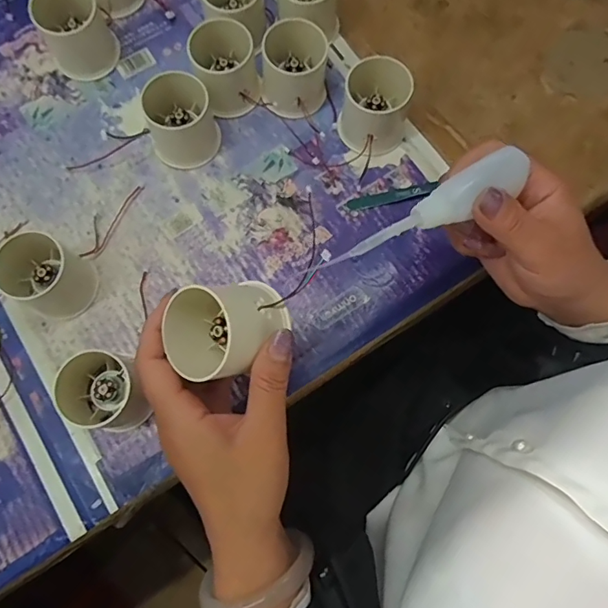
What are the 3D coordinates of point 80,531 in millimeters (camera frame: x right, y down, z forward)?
(-158, 160, 317)

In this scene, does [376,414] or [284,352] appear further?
[376,414]

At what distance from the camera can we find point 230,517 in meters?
0.238

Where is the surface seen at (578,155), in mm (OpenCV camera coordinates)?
(228, -123, 389)

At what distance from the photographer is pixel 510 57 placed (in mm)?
414

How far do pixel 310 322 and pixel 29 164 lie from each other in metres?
0.272

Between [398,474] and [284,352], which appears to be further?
[398,474]

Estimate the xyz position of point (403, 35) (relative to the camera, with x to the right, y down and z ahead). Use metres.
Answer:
(0.089, -0.242, 0.421)

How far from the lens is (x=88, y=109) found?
0.397m

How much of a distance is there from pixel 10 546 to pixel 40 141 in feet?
1.042

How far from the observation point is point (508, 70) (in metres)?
0.410

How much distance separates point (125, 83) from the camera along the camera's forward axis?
401mm

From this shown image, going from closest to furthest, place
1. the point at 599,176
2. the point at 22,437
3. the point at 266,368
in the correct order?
the point at 266,368 < the point at 22,437 < the point at 599,176

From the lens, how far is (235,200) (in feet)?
1.243

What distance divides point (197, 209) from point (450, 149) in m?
0.217

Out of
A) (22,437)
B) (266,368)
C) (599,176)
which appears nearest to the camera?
(266,368)

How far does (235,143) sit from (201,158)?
0.032 m

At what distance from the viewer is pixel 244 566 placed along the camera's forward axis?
24.3 cm

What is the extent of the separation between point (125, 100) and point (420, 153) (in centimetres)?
25.8

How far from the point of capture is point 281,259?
1.202ft

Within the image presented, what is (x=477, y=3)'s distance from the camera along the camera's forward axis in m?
0.427

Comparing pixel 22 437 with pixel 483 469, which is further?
pixel 22 437

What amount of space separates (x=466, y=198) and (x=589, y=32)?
0.308 m
